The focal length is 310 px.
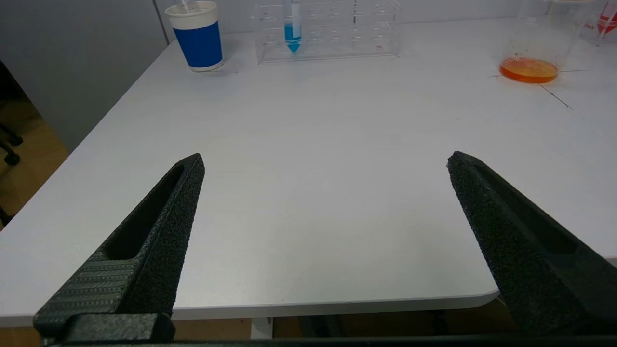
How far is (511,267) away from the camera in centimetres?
8.3

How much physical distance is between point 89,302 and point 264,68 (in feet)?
1.612

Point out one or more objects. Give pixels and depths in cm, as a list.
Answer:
- table [309,168]: 32.1 cm

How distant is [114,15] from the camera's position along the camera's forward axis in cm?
68.9

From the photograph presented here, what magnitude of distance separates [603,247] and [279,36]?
50.1 cm

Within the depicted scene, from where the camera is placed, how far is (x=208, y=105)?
16.96 inches

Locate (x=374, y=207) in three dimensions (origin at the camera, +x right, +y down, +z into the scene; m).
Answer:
(0.061, 0.033, 0.276)

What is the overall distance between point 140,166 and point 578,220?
416 mm

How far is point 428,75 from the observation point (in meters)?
0.457

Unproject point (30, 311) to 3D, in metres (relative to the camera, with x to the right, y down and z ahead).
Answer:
(-0.200, 0.102, 0.224)

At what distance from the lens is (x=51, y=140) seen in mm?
1802

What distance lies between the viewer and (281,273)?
0.234 meters

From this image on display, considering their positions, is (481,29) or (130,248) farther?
(481,29)

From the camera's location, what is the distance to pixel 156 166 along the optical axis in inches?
13.35

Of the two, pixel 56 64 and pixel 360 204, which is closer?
pixel 360 204

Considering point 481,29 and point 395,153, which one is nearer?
point 395,153

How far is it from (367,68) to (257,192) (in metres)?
0.301

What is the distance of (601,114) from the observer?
0.357 m
